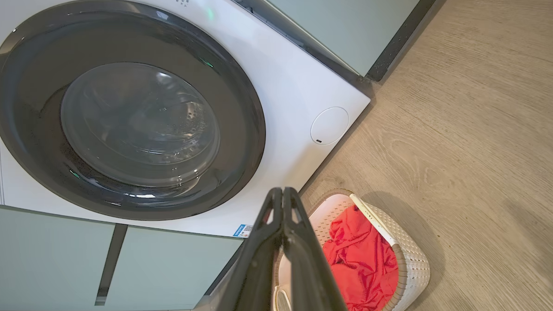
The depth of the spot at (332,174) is 673 millimeters.
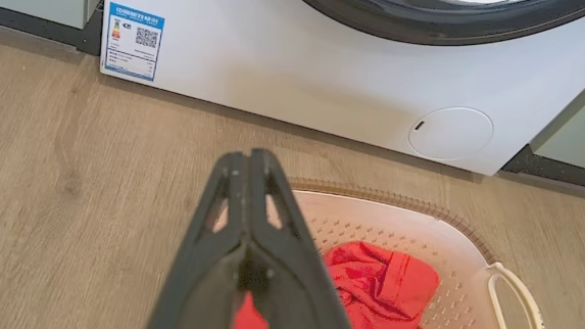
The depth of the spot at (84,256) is 533 millimeters.
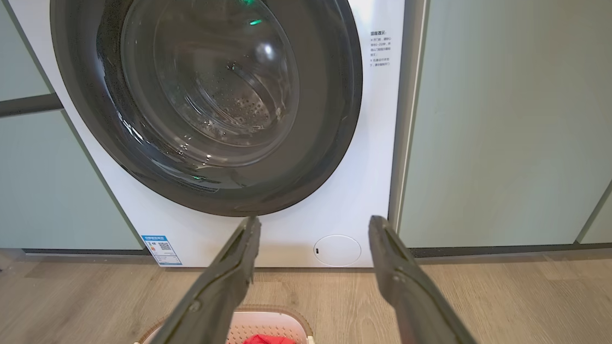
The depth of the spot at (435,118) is 468 millimeters.
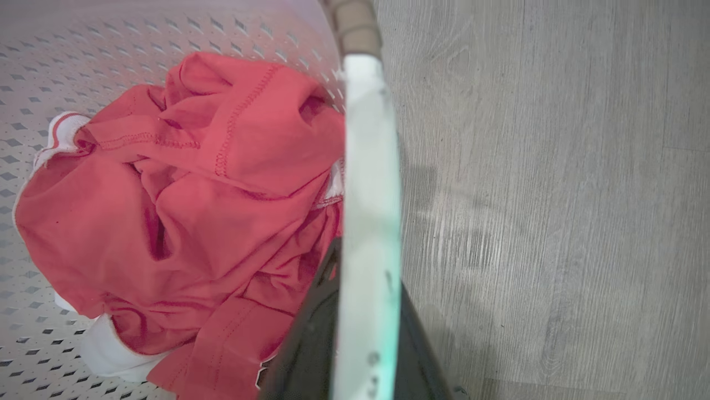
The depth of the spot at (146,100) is 151 millimeters.
